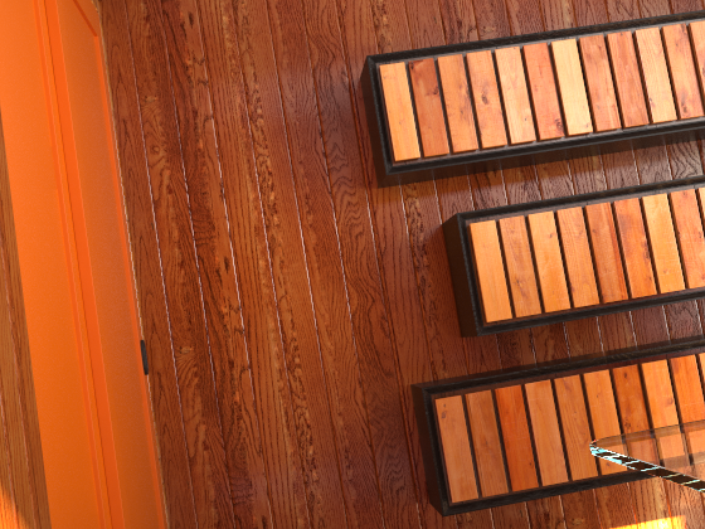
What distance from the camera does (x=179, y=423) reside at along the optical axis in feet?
12.1

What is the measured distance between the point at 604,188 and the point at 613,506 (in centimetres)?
107

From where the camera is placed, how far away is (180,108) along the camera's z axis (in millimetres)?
3767

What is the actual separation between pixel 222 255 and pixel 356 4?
0.98 m

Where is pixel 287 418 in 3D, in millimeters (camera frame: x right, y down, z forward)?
(-211, 503, 3716)

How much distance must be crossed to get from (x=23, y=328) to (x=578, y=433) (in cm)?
203

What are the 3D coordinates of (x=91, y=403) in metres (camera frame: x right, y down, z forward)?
(-0.62, 0.33, 2.71)

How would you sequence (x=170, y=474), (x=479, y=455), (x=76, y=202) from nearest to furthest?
(x=76, y=202), (x=479, y=455), (x=170, y=474)

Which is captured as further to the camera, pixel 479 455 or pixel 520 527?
pixel 520 527

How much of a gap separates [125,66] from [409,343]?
1339mm

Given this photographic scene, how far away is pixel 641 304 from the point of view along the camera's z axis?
11.6ft

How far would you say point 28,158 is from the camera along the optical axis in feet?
7.93

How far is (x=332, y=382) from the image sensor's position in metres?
3.74

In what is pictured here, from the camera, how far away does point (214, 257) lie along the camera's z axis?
374 cm

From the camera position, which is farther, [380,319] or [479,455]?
[380,319]

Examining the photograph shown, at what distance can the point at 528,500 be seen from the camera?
3448 millimetres

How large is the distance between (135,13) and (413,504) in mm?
1892

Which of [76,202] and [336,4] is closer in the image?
[76,202]

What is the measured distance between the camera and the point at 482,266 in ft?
11.4

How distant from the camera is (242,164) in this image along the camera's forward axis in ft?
12.4

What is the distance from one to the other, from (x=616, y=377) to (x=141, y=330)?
1518mm

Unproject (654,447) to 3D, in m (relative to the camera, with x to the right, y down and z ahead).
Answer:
(0.47, 0.28, 1.75)

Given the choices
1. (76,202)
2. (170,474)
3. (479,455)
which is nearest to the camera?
(76,202)
